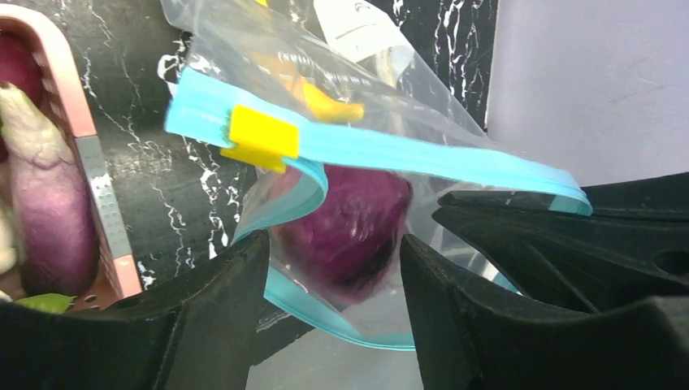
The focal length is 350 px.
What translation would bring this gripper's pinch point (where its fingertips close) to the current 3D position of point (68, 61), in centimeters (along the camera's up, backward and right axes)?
(9.0, -3.3, -13.9)

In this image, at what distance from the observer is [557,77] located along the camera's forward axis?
58.7 centimetres

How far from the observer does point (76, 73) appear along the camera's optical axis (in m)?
0.185

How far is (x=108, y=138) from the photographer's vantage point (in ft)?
0.898

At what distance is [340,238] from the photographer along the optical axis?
14.1 cm

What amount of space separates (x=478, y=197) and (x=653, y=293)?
64 millimetres

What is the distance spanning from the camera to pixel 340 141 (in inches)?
3.54

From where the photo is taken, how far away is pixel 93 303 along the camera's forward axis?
255 mm

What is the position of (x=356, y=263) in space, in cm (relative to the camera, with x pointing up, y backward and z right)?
(-2.7, -14.6, 0.7)

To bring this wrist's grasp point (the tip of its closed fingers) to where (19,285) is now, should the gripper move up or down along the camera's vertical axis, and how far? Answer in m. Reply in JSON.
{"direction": "down", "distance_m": 0.038}

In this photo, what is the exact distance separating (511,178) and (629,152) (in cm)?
60.5

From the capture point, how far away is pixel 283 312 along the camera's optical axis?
17.62 inches

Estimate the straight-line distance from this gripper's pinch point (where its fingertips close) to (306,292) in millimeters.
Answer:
25

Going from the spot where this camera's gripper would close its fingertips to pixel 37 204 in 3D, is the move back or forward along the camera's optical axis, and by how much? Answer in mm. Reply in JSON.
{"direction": "forward", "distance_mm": 43}

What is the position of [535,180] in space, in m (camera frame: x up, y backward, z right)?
(0.006, -0.110, 0.062)

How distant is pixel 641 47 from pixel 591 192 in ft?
1.798

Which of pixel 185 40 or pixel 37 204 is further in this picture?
pixel 185 40

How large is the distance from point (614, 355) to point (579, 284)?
112 millimetres

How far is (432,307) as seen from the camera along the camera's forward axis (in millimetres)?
102

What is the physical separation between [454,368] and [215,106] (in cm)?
8.3

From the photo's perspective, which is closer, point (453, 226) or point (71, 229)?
point (453, 226)

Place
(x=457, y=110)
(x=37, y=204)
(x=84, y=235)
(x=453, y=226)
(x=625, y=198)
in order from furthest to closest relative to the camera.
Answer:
1. (x=457, y=110)
2. (x=84, y=235)
3. (x=37, y=204)
4. (x=453, y=226)
5. (x=625, y=198)

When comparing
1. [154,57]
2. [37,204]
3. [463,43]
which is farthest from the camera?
[463,43]

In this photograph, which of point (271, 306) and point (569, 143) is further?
point (569, 143)

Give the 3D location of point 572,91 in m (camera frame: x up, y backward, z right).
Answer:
(0.178, -0.578, 0.390)

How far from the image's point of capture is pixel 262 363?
17.65 inches

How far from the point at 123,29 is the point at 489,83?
605mm
